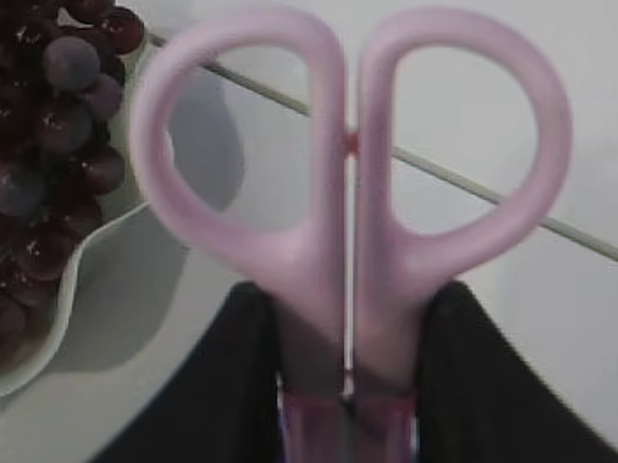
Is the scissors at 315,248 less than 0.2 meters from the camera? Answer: Yes.
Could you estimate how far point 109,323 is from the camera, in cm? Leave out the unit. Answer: 33.1
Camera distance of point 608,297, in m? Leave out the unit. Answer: 0.286
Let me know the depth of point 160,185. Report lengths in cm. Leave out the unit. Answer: 11.1
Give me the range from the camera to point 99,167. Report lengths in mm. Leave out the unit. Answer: 313
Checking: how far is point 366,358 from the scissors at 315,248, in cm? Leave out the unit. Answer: 1.9
